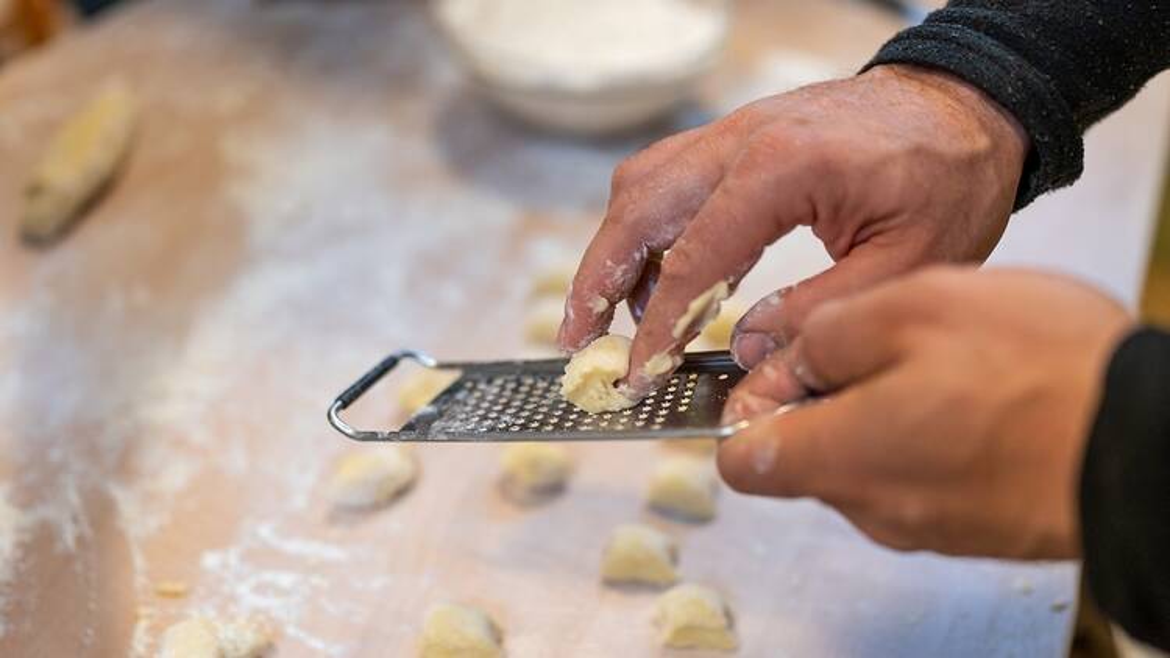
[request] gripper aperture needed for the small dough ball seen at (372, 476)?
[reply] 2.3 centimetres
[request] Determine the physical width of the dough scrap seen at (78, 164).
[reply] 3.6 centimetres
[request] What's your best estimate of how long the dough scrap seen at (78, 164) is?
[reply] 9.1 centimetres
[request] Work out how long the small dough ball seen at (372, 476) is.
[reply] 3.6 centimetres
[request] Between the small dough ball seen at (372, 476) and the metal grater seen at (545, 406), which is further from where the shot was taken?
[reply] The small dough ball
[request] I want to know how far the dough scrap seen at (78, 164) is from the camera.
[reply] 83.8 centimetres
